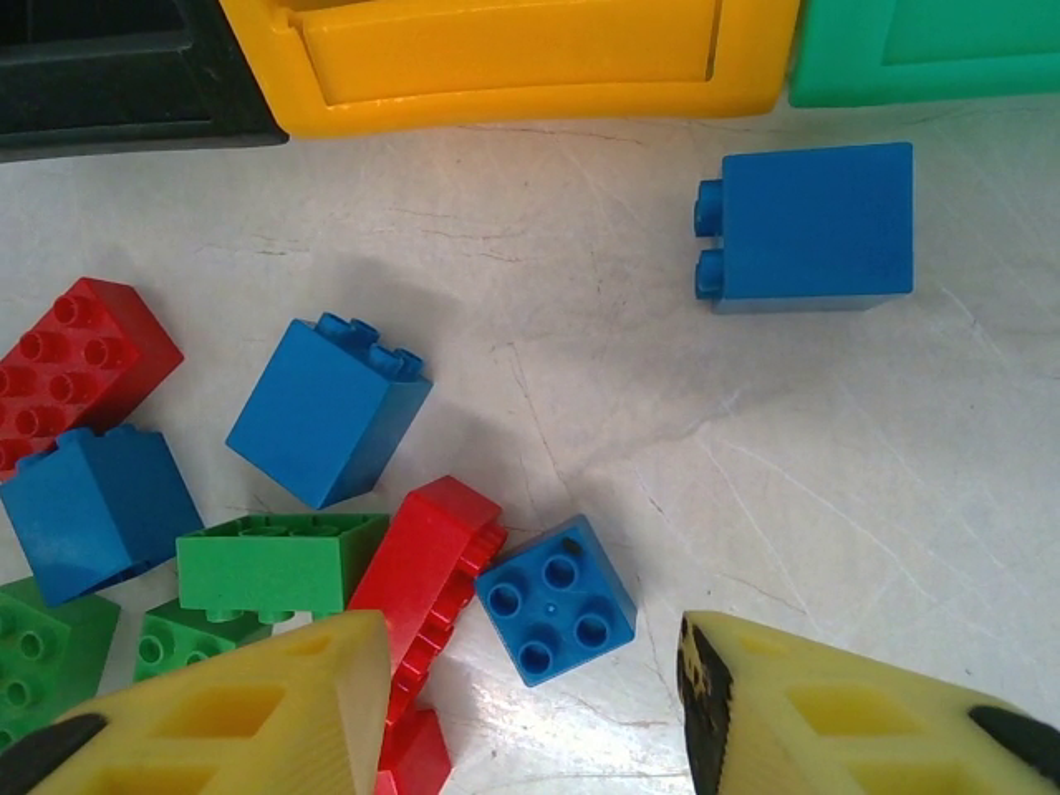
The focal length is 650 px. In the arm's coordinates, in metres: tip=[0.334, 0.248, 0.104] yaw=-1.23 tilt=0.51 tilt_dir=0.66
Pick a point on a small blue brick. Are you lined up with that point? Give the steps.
Small blue brick: pixel (555, 602)
Spot straight below the gripper: (582, 546)
Gap right in the picture ≈ -0.007 m
Gap up in the picture ≈ -0.013 m
Picture right, in the arm's axes = (cos(yaw), sin(yaw)) = (cos(-1.23), sin(-1.23)) = (0.334, -0.942)
Picture up, in the arm's axes = (-sin(yaw), cos(yaw)) = (0.942, 0.334)
Move = gap right × picture right + gap up × picture up = -0.007 × (0.334, -0.942) + (-0.013) × (0.942, 0.334) = (-0.015, 0.002) m
Target = tip + move = (0.334, 0.248) + (-0.015, 0.002) = (0.319, 0.250) m
Distance to move = √((-0.015)² + 0.002²) = 0.015 m
Lined up (within 0.02 m)? 0.015 < 0.02, so yes
